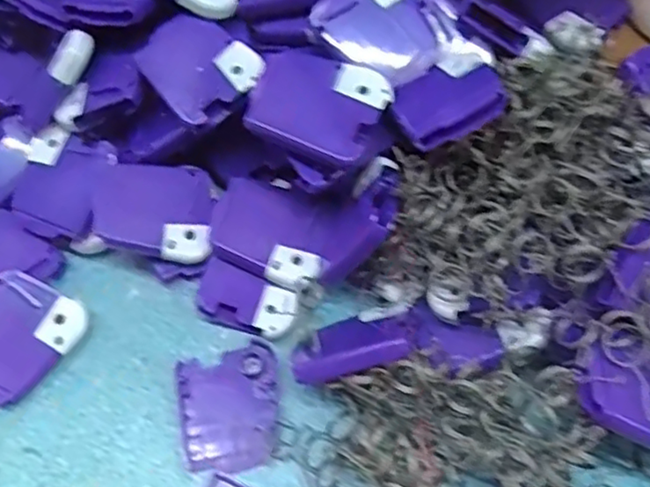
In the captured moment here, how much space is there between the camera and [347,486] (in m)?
0.307

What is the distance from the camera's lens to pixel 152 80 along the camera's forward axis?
0.346 meters

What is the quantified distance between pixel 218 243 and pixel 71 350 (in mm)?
96

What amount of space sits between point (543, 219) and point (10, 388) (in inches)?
10.77

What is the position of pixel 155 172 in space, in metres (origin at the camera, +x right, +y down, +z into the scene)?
(-0.093, -0.039, 0.356)

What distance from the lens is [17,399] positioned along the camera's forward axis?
1.073 feet

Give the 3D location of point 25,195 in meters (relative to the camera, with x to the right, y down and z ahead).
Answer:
(-0.168, -0.027, 0.364)

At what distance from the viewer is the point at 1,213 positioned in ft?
1.212

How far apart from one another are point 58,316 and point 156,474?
9.6 cm

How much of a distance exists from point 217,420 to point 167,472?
33 millimetres

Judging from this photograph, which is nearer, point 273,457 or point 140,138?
point 273,457

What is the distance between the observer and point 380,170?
32.4cm

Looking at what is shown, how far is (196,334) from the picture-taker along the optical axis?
0.348 metres

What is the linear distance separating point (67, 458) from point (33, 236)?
12.1 centimetres

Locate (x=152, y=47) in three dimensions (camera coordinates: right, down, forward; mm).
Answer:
(-92, -105, 345)

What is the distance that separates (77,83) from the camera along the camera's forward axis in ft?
1.165

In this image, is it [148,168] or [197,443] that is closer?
[197,443]

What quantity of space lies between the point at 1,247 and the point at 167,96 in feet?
0.423

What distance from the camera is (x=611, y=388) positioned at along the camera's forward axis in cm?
27.6

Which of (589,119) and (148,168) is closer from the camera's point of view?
(589,119)

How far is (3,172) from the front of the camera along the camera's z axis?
37.6 cm
